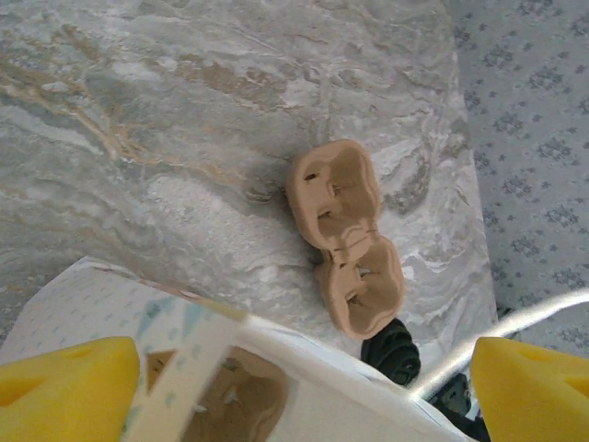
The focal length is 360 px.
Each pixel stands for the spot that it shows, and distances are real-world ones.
- Any idea how far the point at (x=216, y=259) is from the point at (x=541, y=344)? A rough figure will do. Say it as you would aloud.
- seventy centimetres
- Any idea how far the point at (x=210, y=193) is from the point at (x=538, y=15)? A rough figure will do. Say it as you would aloud.
- fifty-nine centimetres
- Any idea how far the point at (x=347, y=293) is from the point at (x=334, y=193)? A rough figure will do. Say it as you would aloud.
- twelve centimetres
- Which is at a greater distance from the camera, the point at (x=347, y=293) or the point at (x=538, y=15)?
- the point at (x=538, y=15)
